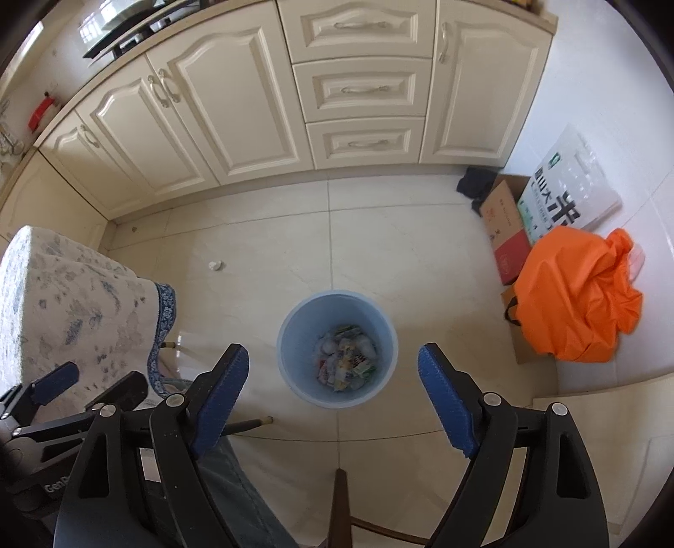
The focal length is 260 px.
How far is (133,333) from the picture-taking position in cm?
26.4

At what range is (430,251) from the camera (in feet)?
2.760

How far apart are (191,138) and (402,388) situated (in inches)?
42.08

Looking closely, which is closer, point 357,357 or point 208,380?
point 208,380

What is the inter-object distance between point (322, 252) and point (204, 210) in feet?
1.973

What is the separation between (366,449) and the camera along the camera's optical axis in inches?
24.25

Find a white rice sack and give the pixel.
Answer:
[568, 181]

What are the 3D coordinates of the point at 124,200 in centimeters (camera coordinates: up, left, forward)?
(37.9, 102.6, 94.5)

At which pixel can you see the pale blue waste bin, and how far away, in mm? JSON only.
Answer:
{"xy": [291, 337], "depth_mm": 561}

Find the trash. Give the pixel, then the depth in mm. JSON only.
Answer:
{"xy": [346, 358], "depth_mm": 683}

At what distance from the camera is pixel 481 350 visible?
693 mm

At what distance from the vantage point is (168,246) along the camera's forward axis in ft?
3.239

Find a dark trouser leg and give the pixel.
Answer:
(236, 498)

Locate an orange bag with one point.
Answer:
(577,295)

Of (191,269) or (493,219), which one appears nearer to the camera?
(493,219)

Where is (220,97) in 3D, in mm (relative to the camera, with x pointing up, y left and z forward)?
(548, 337, 601)

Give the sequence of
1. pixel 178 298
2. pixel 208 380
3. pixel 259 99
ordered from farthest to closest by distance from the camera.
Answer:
1. pixel 178 298
2. pixel 259 99
3. pixel 208 380

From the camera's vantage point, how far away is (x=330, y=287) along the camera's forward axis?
82.9 centimetres

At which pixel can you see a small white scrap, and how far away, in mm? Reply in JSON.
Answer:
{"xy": [215, 266], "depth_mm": 899}

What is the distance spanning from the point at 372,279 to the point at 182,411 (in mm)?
781

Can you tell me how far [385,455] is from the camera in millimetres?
602

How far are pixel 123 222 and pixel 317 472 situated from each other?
5.009 ft

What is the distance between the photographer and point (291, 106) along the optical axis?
2.197 feet
